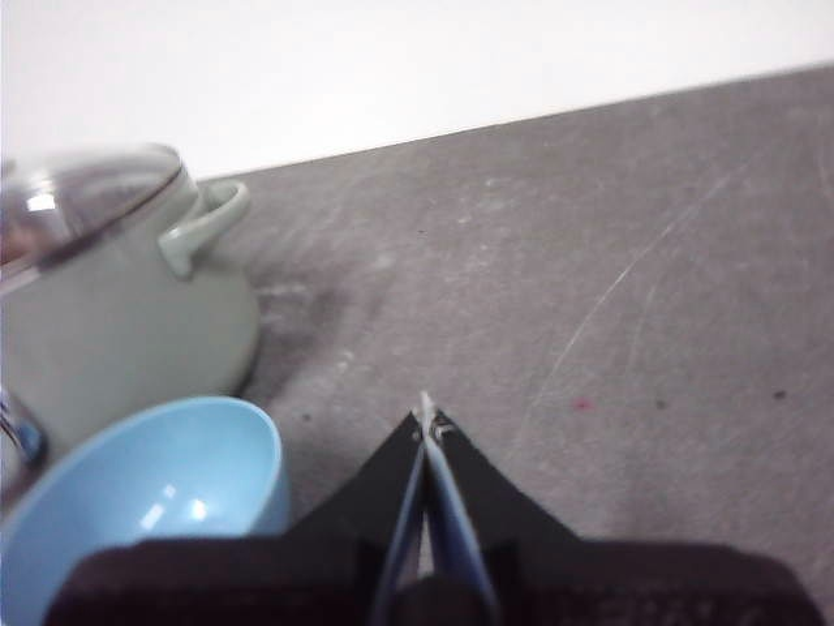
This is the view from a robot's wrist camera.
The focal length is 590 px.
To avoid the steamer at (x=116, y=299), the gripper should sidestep right.
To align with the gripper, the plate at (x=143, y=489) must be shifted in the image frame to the right.
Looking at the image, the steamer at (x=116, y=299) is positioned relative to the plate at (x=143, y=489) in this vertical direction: up.
